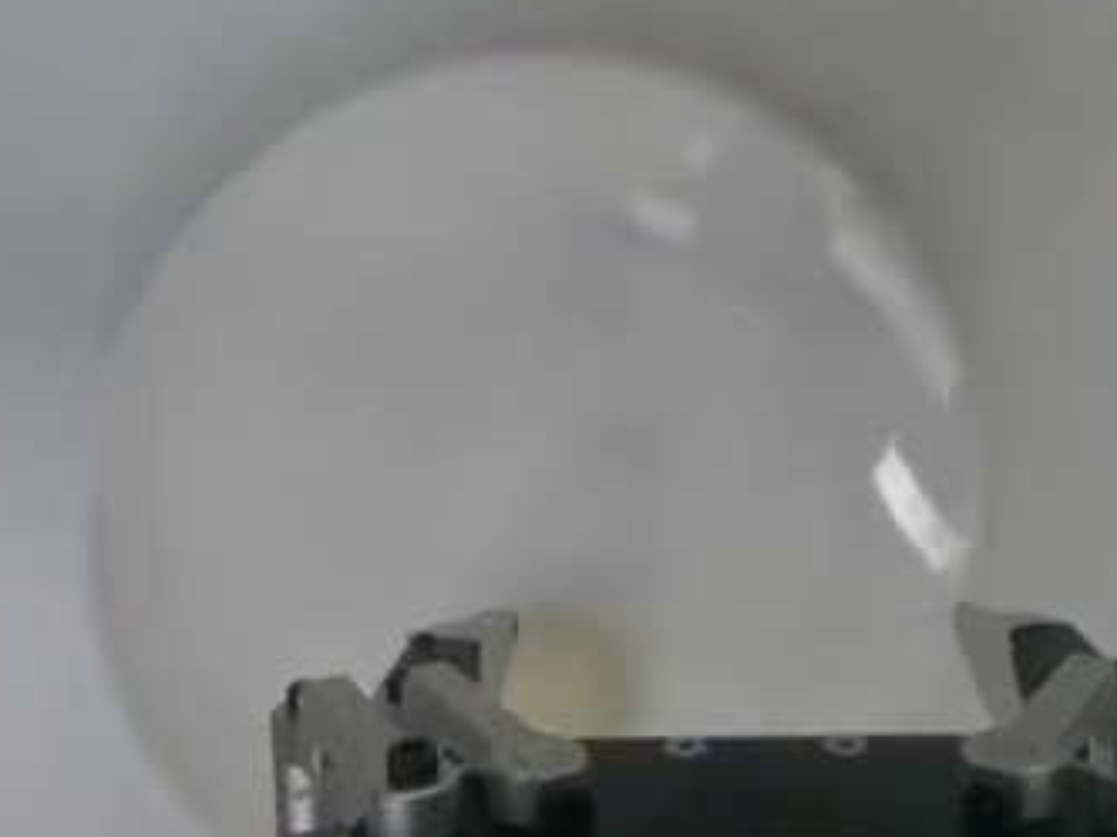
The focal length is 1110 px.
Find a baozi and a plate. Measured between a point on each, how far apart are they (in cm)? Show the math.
Baozi: pixel (570, 660), depth ≈ 40.7 cm
Plate: pixel (543, 378), depth ≈ 39.5 cm
Gap in the image plane ≈ 10.4 cm
Depth gap = 40.7 − 39.5 = 1.2 cm
Distance = √(gap in the image plane² + depth gap²) = √(10.4² + 1.2²) = 10.5 cm
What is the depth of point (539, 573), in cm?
40.1
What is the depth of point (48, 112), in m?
0.349
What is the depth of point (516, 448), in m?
0.395
